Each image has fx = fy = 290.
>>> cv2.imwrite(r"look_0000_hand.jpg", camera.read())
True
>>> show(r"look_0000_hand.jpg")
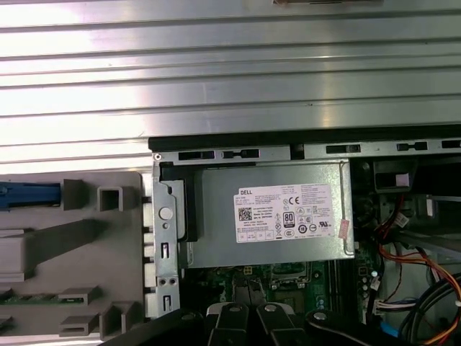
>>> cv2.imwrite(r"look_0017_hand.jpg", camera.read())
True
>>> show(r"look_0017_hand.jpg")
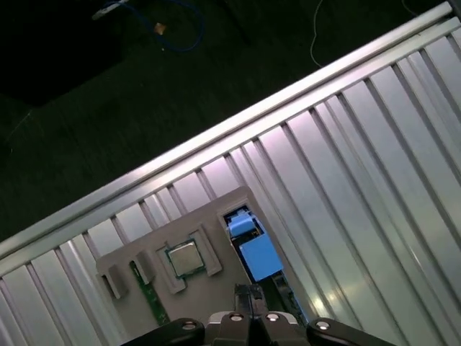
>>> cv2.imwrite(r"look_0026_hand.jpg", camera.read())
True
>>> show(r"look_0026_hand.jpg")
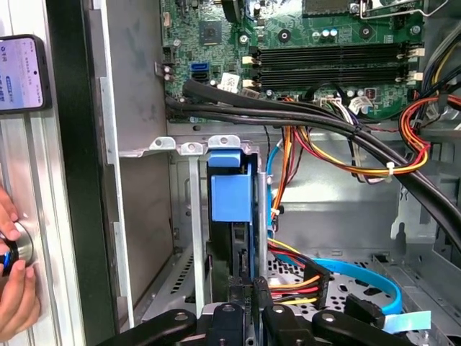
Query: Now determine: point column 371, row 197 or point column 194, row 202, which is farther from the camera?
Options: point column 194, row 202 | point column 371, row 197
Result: point column 371, row 197
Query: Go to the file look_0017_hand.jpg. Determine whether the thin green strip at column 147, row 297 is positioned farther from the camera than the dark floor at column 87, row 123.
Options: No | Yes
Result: No
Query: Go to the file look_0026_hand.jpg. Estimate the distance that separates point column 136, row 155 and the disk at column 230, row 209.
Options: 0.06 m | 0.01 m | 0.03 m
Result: 0.06 m
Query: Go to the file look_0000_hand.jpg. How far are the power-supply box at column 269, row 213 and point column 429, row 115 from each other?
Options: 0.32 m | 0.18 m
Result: 0.32 m
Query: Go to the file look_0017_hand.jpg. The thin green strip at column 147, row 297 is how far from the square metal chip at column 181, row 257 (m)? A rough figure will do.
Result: 0.06 m
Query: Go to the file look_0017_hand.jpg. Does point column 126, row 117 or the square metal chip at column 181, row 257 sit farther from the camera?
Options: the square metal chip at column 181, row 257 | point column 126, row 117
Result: point column 126, row 117
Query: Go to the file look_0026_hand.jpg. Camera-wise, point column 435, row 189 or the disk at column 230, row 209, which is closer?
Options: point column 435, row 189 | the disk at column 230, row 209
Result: the disk at column 230, row 209
